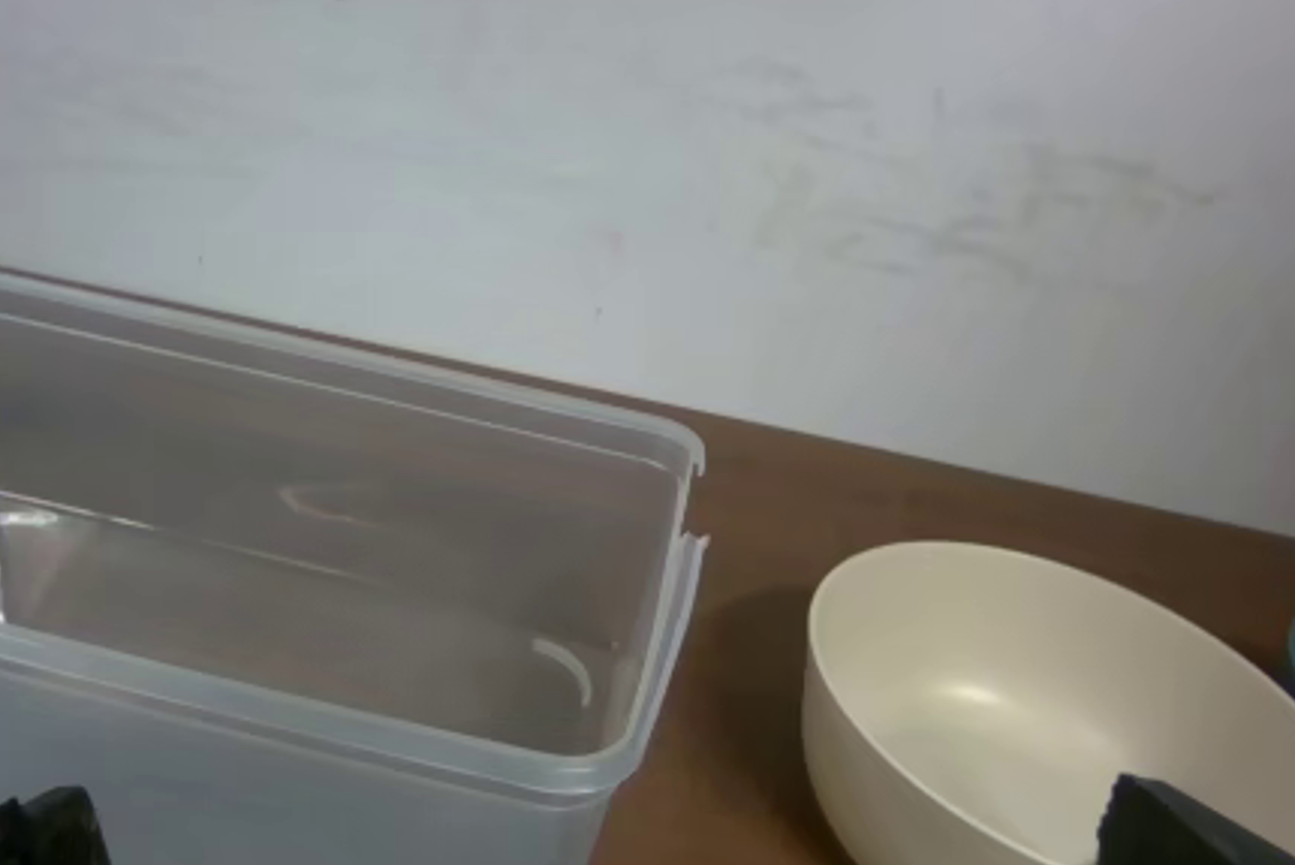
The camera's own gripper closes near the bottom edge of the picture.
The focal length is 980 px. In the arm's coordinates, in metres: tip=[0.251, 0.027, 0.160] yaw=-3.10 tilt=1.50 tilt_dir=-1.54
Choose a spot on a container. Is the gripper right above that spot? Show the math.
Container: at (221, 571)
Going straight down, the gripper lands: below the picture
Error right in the picture ~ -0.125 m
Error up in the picture ~ 0.267 m
Picture right, in the arm's axes = (cos(yaw), sin(yaw)) = (cos(-3.10), sin(-3.10)) = (-0.999, -0.042)
Picture up, in the arm's axes = (-sin(yaw), cos(yaw)) = (0.042, -0.999)
Move = error right * picture right + error up * picture up = -0.125 * (-0.999, -0.042) + 0.267 * (0.042, -0.999) = (0.136, -0.261) m
Goal = tip + move = (0.251, 0.027) + (0.136, -0.261) = (0.387, -0.234) m
Distance to move = sqrt(0.136**2 + (-0.261)**2) = 0.294 m
Lined up (within 0.02 m)? 0.294 >= 0.02, so no
